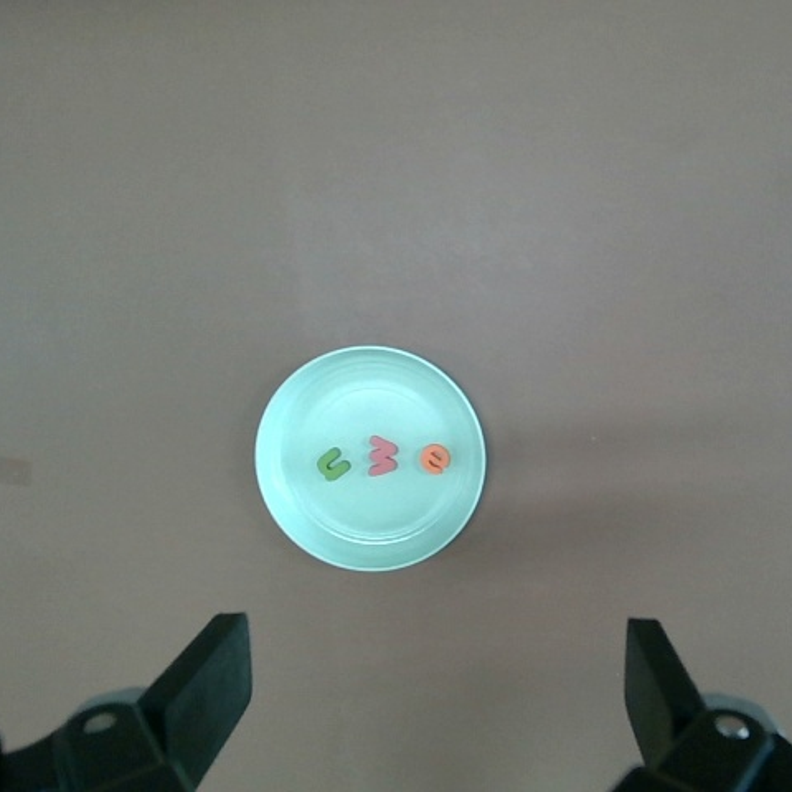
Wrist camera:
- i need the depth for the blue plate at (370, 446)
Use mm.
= 570
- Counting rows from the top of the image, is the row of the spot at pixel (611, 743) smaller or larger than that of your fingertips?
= larger
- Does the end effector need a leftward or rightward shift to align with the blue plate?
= left
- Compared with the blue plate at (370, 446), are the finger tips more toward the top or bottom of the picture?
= bottom
